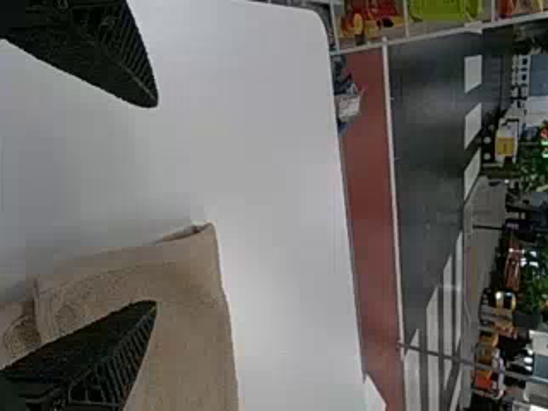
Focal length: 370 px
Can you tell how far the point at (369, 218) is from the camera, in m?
roughly 2.83 m

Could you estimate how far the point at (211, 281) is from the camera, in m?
roughly 0.34 m

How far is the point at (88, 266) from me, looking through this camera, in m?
roughly 0.26 m

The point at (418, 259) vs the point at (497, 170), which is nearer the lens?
the point at (418, 259)

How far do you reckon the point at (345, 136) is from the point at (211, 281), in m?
roughly 2.22 m

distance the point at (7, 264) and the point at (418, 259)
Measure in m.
roughly 4.24 m

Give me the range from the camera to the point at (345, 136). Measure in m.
roughly 2.43 m

